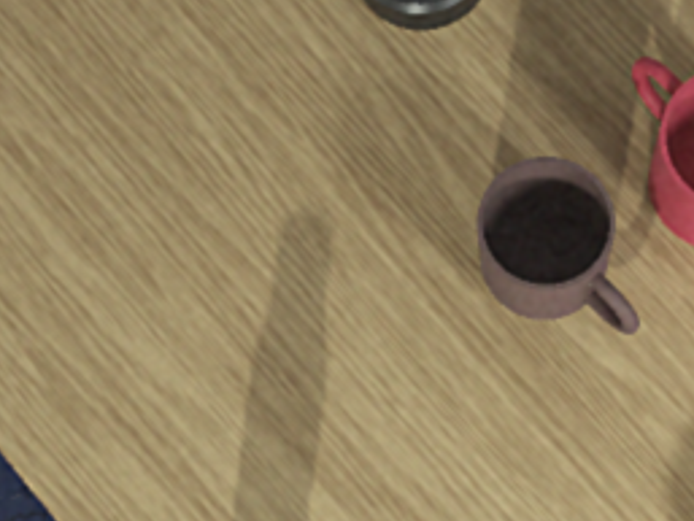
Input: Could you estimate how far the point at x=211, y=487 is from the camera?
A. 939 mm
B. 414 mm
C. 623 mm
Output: A. 939 mm
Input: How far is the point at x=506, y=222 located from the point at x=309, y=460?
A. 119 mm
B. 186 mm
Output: B. 186 mm
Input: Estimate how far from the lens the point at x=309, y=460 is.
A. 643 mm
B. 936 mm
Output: B. 936 mm
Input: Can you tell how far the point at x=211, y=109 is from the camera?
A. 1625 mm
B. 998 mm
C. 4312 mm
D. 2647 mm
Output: B. 998 mm
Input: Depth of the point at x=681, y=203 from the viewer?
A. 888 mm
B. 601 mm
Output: A. 888 mm
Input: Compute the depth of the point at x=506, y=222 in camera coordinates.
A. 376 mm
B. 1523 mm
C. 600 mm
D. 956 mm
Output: D. 956 mm
